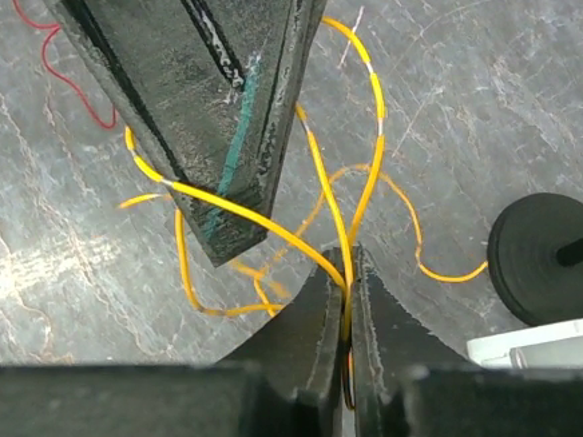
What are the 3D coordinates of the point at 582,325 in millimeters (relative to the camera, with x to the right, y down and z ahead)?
(191, 71, 364)

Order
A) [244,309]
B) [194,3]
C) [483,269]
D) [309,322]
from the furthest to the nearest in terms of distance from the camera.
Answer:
[483,269] > [244,309] > [194,3] > [309,322]

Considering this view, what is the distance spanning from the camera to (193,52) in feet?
0.400

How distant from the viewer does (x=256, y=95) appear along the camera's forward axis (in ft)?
0.400

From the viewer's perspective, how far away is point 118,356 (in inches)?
15.79

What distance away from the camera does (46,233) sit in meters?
0.417

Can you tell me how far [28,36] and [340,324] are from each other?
0.442 m

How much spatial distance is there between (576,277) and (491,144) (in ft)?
0.426

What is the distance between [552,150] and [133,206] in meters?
0.353

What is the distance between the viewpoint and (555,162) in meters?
0.485

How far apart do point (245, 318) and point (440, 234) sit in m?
0.165

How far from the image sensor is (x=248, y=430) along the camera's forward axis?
0.113 feet

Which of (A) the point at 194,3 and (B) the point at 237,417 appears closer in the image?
(B) the point at 237,417

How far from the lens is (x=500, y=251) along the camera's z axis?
1.443 feet

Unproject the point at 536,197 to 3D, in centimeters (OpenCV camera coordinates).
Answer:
(20.3, -1.7, 45.8)

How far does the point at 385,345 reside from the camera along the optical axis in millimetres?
84

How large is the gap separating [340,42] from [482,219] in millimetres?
193

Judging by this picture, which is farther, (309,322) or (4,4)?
(4,4)

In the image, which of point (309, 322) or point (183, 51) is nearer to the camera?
point (309, 322)

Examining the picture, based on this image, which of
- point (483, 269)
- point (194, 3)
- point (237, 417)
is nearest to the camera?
point (237, 417)

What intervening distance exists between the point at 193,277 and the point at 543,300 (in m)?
0.264

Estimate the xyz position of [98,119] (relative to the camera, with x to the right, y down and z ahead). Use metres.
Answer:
(-0.142, -0.074, 0.444)

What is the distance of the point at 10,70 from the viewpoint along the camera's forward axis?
44.6 centimetres
